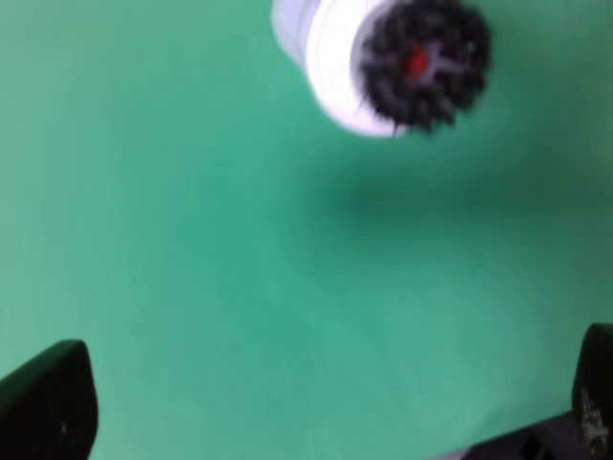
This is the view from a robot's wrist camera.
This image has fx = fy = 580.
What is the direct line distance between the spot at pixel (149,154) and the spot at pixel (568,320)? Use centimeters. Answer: 24.6 centimeters.
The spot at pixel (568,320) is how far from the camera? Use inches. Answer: 13.1 inches.
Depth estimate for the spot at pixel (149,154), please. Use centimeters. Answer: 27.1 centimeters.
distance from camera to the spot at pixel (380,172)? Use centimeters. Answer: 28.7 centimeters.
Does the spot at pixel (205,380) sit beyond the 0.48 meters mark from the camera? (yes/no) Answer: No.
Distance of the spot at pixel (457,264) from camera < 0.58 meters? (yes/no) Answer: Yes.
